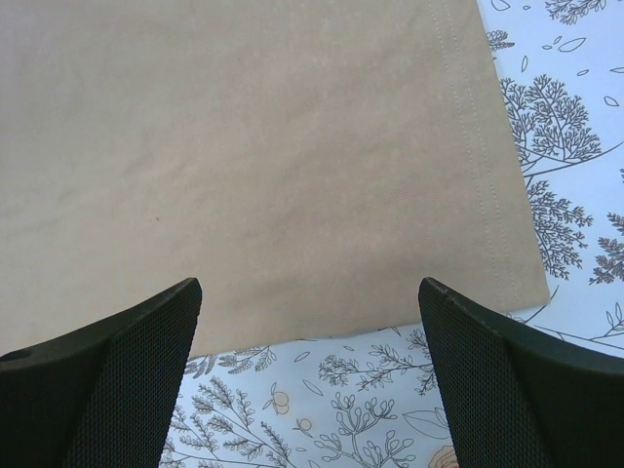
Question: The point at [54, 235] and the point at [534, 272]: which one is nearer to the camera?
Answer: The point at [534, 272].

Question: Depth to the point at [277, 160], please.
Answer: 21.9 centimeters.

Question: What distance is there between the point at [277, 160] and the point at [534, 272]?
Answer: 14.6 centimeters.

Question: The point at [324, 216] is how far from the camera?
Answer: 21.3 centimeters.

